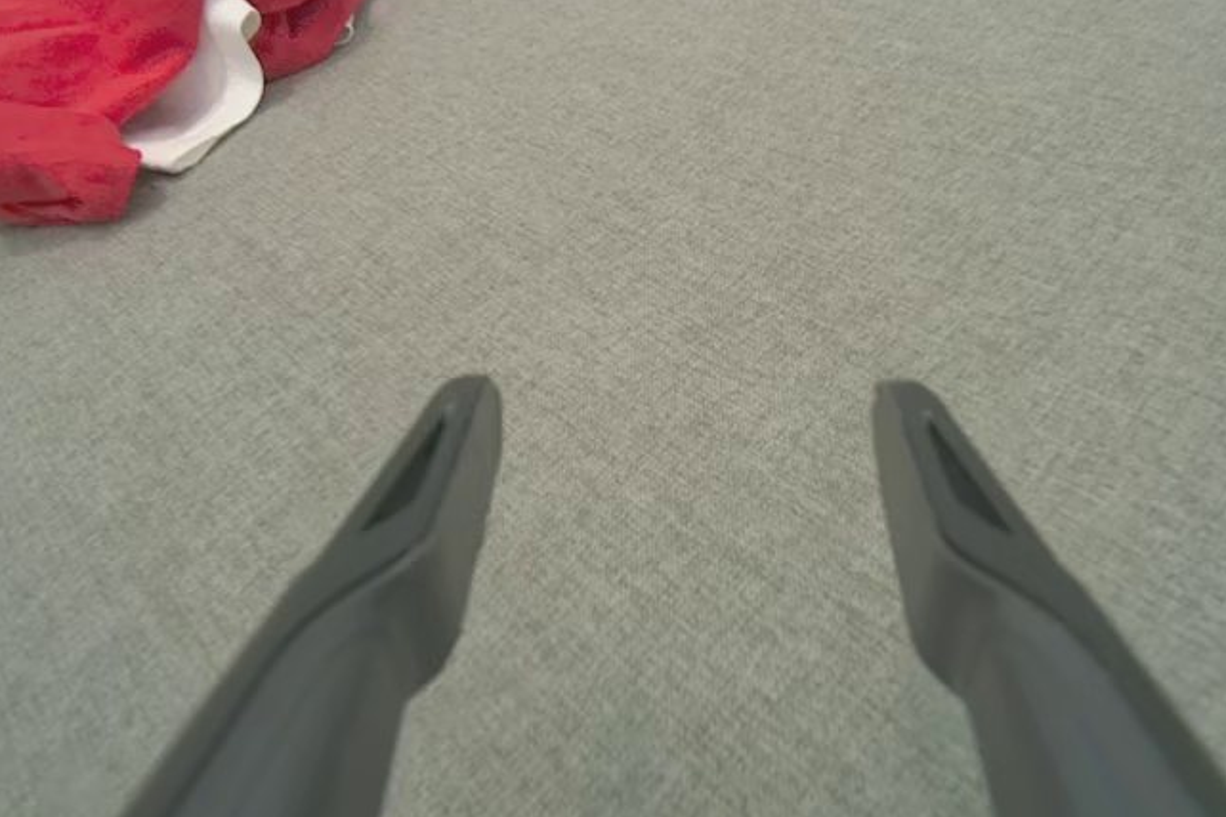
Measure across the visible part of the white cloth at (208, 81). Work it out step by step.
True size ≈ 6.0 cm
Edges: (160, 170), (250, 6)
Size in the image = √((250 − 160)² + (170 − 6)²) = 187 px
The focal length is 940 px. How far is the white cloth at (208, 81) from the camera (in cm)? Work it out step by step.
Depth = focal length × true size ÷ size in the image = 940 × 6.0 ÷ 187 = 30.2 cm
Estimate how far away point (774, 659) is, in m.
0.139
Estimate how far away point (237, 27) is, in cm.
30.1
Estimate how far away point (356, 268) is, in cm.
23.6
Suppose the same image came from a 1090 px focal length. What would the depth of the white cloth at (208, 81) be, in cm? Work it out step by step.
Depth = focal length × true size ÷ size in the image = 1090 × 6.0 ÷ 187 = 35.0 cm
